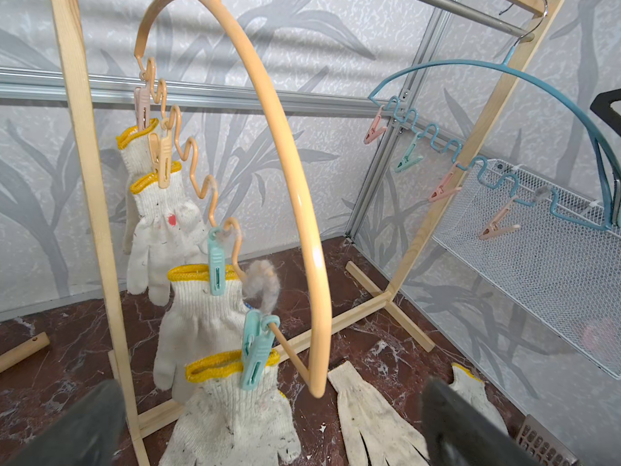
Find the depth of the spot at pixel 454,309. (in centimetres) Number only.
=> 84.0
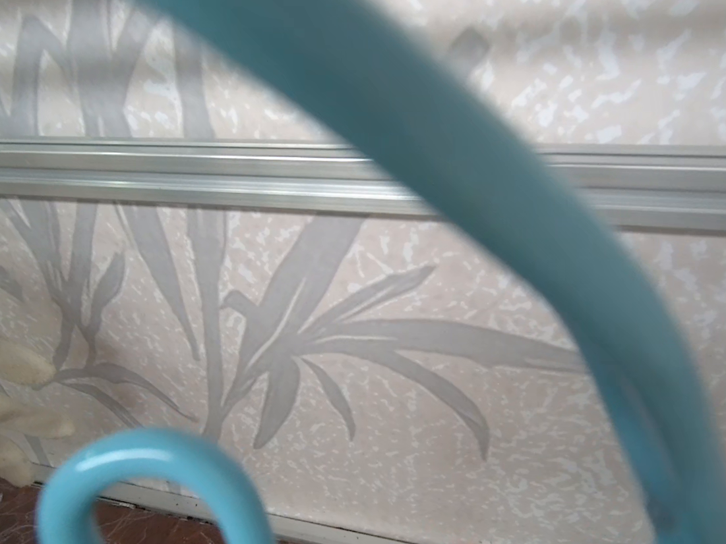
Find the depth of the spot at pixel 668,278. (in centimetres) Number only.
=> 27.3
